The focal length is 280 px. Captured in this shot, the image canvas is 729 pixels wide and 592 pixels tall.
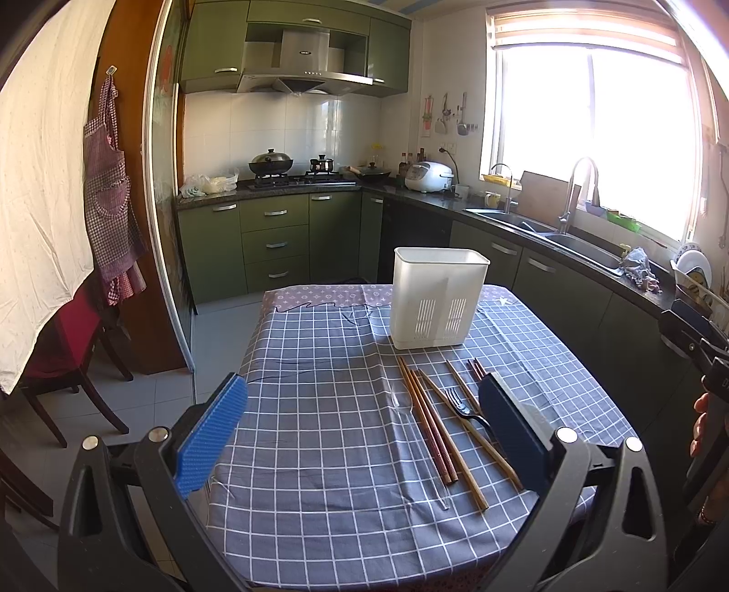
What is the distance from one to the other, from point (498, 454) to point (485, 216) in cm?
111.3

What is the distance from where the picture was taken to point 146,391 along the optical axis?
3.538ft

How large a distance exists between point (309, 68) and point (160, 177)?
1.287 meters

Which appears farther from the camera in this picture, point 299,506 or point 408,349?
point 408,349

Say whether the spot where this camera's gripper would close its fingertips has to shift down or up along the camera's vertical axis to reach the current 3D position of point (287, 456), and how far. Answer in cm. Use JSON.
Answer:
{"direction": "down", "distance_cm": 14.4}

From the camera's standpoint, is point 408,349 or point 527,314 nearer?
point 408,349

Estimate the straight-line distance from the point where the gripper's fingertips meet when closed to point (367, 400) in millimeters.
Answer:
250

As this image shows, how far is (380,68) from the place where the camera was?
163.6 cm

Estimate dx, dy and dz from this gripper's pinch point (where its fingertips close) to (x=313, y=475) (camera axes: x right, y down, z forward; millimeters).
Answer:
(-52, 156, 124)

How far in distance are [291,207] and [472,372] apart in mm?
1629

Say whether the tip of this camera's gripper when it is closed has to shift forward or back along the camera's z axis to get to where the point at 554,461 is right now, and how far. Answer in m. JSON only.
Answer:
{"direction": "back", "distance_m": 0.073}

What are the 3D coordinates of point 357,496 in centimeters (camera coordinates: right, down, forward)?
(-0.5, 20.3, 23.6)

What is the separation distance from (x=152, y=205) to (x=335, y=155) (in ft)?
5.635

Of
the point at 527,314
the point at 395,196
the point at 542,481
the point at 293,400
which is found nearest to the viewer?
the point at 542,481

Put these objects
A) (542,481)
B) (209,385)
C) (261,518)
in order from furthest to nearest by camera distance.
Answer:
(209,385) > (261,518) > (542,481)

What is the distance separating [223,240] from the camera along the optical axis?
1.603 metres

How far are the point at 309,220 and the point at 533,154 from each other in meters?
1.540

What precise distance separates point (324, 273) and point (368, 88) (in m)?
1.589

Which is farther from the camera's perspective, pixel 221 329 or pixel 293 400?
pixel 221 329

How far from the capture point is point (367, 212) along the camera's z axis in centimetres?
190.9

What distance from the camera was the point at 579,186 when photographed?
105.0 cm

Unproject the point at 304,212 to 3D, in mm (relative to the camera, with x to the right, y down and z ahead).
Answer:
(-388, -571, 1785)

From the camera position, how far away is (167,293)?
1039 mm

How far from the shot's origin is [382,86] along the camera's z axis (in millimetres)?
1741

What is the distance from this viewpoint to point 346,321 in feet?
1.720

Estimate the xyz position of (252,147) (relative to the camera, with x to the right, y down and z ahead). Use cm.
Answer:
(-86.1, -118.2, 184.5)

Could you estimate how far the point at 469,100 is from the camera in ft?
4.826
